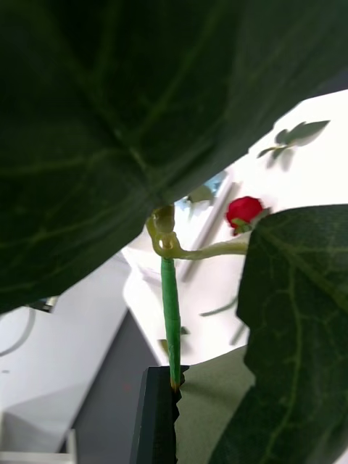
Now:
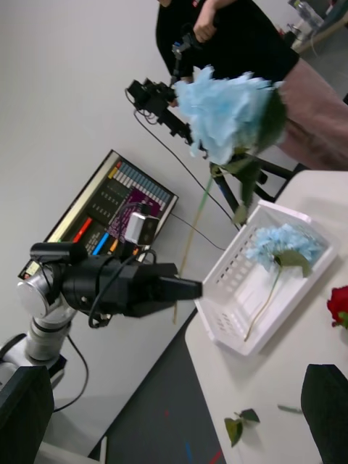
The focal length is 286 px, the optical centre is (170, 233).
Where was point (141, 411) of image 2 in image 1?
[103, 392]
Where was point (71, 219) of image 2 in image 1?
out of view
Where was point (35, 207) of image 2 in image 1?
out of view
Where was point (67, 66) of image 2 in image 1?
out of view
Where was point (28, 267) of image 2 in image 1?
out of view
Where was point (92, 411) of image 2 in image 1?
[53, 407]
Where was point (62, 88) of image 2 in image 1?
out of view
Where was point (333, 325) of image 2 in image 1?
[233, 233]
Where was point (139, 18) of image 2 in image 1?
out of view
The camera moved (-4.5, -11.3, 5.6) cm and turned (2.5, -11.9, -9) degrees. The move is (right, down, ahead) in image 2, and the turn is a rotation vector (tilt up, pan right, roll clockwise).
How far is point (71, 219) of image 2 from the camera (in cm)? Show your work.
Same point in image 1: out of view, so can't triangulate
Depth ≈ 197.2 cm
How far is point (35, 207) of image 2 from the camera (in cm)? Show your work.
Same point in image 1: out of view, so can't triangulate
Depth ≈ 220.5 cm
